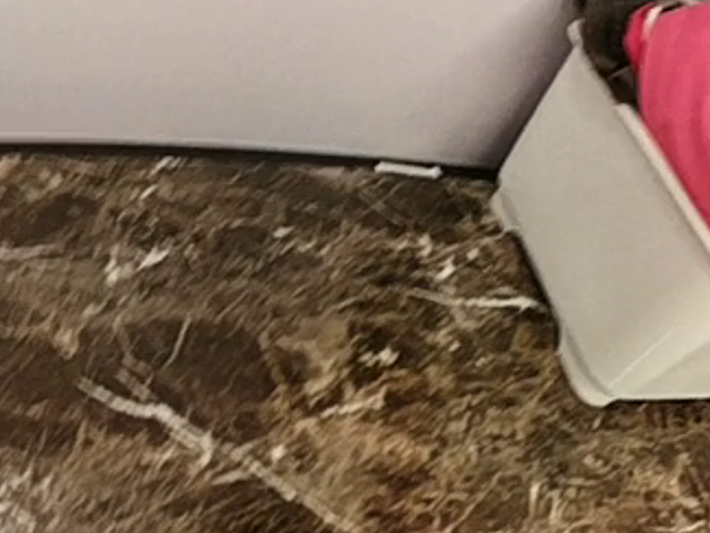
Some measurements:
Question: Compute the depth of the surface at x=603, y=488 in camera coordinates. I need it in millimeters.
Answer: 480

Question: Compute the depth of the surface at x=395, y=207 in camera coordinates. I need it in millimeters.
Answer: 577

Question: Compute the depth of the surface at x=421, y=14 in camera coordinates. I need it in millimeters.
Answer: 522

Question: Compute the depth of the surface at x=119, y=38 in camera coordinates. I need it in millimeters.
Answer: 451

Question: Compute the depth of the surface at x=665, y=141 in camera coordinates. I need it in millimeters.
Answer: 440

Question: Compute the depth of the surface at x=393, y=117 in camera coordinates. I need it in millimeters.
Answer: 599

